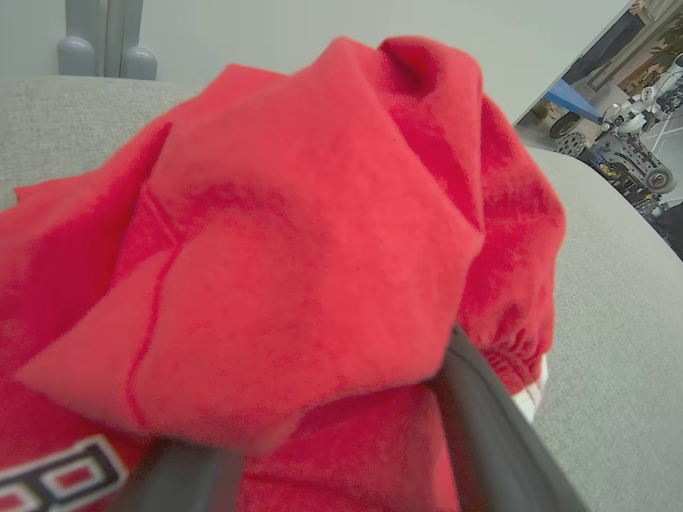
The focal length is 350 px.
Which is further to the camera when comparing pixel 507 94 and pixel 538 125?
pixel 538 125

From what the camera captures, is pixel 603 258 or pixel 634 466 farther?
pixel 603 258

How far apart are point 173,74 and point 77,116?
0.354m

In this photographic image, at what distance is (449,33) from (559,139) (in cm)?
206.9

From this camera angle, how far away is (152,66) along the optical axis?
1.465 ft

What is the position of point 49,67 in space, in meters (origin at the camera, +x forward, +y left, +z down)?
(0.397, 0.353, -0.229)

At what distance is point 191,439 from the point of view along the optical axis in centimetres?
6.0

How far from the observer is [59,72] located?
408 millimetres

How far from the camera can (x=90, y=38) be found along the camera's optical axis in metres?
0.394

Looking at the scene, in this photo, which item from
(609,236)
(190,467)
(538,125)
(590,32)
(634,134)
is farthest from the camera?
(538,125)

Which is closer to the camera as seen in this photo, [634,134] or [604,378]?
[604,378]

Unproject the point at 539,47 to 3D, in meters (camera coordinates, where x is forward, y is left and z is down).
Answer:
(0.768, -0.440, -0.464)

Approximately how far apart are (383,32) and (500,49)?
32.1 cm

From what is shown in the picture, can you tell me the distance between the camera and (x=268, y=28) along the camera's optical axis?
48.3 centimetres

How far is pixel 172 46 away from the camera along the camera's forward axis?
1.468 ft

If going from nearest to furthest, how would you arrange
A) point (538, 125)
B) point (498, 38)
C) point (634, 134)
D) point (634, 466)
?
point (634, 466)
point (498, 38)
point (634, 134)
point (538, 125)

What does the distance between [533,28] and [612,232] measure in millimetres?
487

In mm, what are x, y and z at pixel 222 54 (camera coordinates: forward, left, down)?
(485, 169, -286)

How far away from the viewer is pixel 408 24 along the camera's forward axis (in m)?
0.578

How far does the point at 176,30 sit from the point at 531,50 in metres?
0.737

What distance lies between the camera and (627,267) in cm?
43.9

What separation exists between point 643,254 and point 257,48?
641mm

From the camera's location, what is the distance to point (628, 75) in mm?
3536
